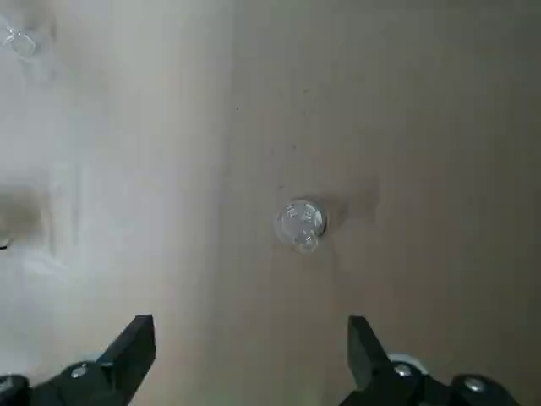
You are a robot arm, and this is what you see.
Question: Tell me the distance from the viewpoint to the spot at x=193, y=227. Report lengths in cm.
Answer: 60.0

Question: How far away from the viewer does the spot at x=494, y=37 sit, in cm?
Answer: 55.6

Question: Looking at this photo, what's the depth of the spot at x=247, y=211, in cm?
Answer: 59.6

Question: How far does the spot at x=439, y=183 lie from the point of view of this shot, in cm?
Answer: 58.7

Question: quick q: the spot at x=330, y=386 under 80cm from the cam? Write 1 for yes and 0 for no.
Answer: 1

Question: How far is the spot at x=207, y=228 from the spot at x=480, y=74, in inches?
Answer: 21.7

